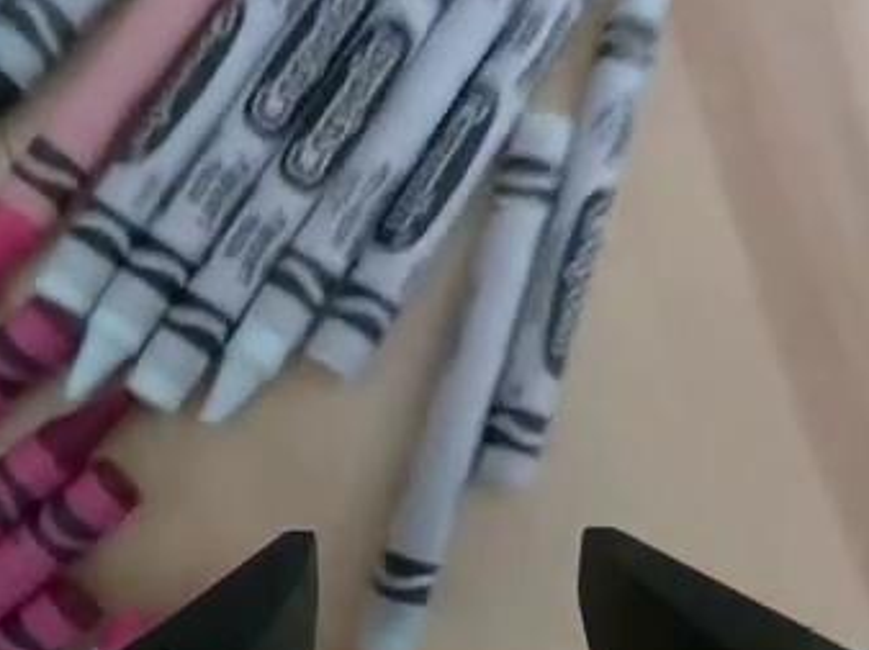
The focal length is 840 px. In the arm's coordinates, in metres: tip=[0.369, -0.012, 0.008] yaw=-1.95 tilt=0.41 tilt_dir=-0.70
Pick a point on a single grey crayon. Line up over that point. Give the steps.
Single grey crayon: at (448, 474)
Where the gripper would land: (433, 540)
Error right in the picture: about 0.003 m
Error up in the picture: about 0.010 m
Picture right, in the arm's axes = (cos(yaw), sin(yaw)) = (cos(-1.95), sin(-1.95)) = (-0.370, -0.929)
Picture up, in the arm's axes = (-sin(yaw), cos(yaw)) = (0.929, -0.370)
Move = error right * picture right + error up * picture up = 0.003 * (-0.370, -0.929) + 0.010 * (0.929, -0.370) = (0.008, -0.006) m
New position = tip + move = (0.369, -0.012) + (0.008, -0.006) = (0.377, -0.018) m
Length of the move = sqrt(0.008^2 + (-0.006)^2) = 0.010 m
Lined up to begin with (within 0.02 m)? 0.010 < 0.02, so yes
